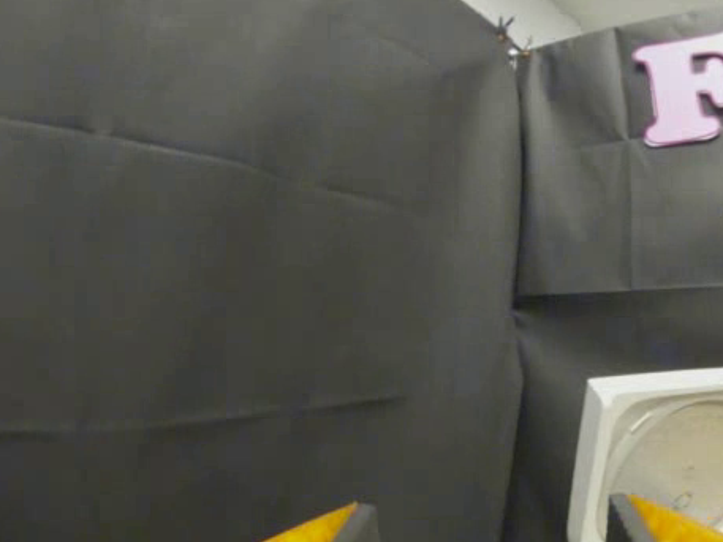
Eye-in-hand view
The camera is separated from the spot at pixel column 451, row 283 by 108.6 cm.
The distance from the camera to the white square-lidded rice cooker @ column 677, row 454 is 40.2 cm.
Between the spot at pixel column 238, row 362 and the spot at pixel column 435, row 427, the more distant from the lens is the spot at pixel column 435, row 427.
